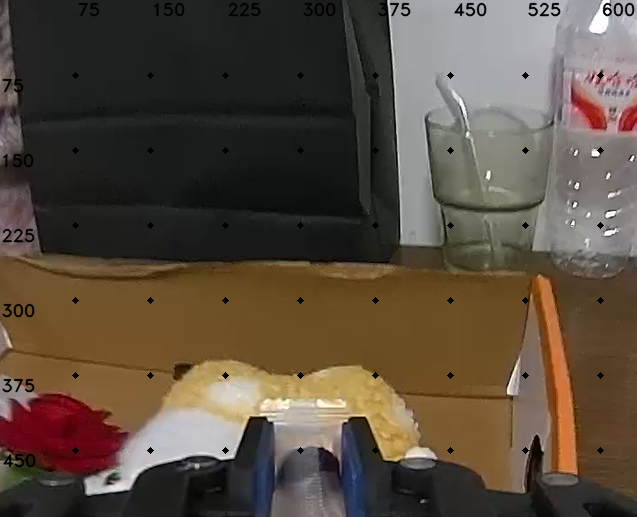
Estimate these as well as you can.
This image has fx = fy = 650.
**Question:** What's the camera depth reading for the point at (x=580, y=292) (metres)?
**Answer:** About 0.416 m.

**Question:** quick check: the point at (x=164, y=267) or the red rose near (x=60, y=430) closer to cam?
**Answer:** The red rose near (x=60, y=430) is closer.

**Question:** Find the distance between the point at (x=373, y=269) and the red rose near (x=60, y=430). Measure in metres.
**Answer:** roughly 0.162 m

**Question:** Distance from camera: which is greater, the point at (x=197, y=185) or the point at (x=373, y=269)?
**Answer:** The point at (x=197, y=185) is the more distant one.

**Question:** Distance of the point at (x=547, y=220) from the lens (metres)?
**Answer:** Roughly 0.427 m from the viewpoint.

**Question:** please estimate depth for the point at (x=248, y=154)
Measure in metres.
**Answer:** It's 0.398 m away.

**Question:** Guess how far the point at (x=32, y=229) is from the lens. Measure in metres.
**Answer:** Its depth is about 0.521 m.

